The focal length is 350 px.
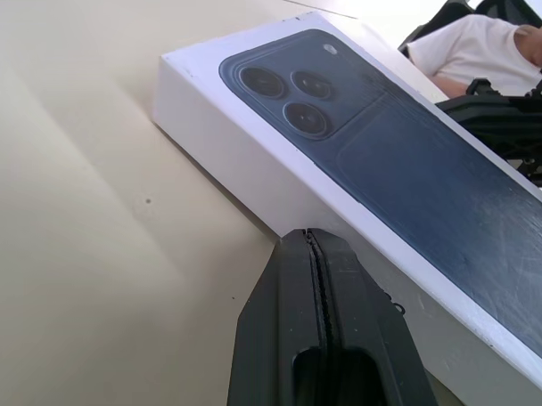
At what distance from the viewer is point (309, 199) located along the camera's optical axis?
0.307ft

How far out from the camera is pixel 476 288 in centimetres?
9.3

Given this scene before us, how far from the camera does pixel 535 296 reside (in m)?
0.10

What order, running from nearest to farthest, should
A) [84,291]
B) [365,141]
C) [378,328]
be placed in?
[378,328] → [84,291] → [365,141]

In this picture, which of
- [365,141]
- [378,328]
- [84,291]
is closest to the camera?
[378,328]

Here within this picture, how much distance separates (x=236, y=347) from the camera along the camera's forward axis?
6.0cm

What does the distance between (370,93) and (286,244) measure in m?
0.09

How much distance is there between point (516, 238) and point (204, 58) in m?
0.12

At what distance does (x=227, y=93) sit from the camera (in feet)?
0.34

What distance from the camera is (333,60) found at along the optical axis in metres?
0.15

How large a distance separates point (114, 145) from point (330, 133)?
69mm

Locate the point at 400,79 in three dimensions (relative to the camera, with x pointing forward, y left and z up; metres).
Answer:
(0.162, -0.060, 0.057)

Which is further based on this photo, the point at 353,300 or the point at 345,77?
the point at 345,77

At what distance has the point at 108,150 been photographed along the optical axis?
109 millimetres

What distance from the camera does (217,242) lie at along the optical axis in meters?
0.11

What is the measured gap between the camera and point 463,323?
8.4 centimetres

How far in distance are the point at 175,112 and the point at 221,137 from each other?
19 millimetres

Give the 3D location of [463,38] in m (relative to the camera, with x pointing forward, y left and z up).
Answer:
(0.902, -0.500, 0.429)

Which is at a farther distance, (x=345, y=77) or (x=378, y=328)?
(x=345, y=77)

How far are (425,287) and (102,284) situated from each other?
3.14 inches

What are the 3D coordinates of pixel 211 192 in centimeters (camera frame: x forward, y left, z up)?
(12.0, 2.0, 0.3)

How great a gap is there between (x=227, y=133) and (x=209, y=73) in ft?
0.07
